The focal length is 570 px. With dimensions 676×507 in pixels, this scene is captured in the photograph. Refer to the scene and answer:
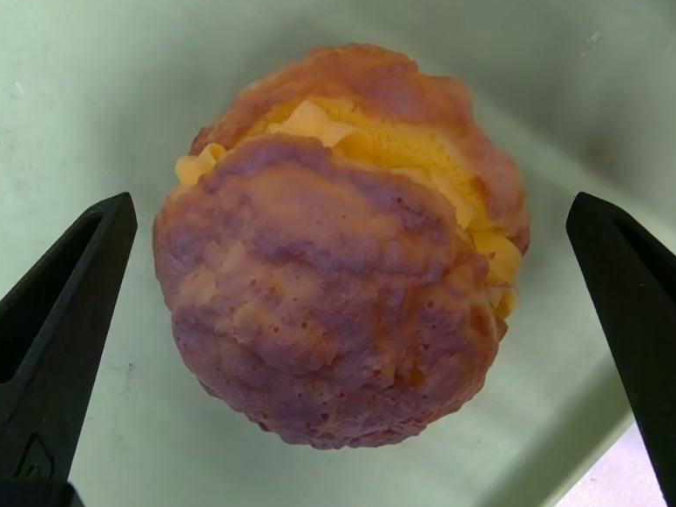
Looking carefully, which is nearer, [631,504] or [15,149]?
[15,149]

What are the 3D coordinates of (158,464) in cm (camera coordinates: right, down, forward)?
(-5.1, 5.9, 15.7)

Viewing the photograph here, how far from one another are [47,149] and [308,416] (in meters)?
0.10

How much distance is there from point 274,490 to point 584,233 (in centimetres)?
10.6

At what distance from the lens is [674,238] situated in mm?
135

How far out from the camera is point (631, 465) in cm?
15.4

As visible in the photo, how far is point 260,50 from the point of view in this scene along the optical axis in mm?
126

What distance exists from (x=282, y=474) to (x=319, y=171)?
10.6 centimetres

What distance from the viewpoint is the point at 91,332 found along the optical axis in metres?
0.09

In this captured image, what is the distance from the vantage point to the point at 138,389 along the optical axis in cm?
15.1

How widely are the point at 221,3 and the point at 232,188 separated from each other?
6.3cm

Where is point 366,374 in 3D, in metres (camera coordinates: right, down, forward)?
(0.004, 0.017, 0.081)

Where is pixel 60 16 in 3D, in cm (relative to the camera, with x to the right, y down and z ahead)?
(-6.5, -5.5, 12.5)

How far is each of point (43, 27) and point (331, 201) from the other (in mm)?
95

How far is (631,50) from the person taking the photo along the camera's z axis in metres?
0.12

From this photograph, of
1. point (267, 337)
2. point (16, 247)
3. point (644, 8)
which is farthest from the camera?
point (16, 247)

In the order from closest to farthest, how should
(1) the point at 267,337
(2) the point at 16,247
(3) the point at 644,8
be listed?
(1) the point at 267,337 → (3) the point at 644,8 → (2) the point at 16,247

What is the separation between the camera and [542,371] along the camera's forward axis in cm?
14.5

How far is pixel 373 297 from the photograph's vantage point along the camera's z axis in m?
0.08

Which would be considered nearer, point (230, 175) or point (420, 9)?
point (230, 175)

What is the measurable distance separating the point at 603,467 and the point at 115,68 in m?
0.16

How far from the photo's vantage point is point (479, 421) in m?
0.15
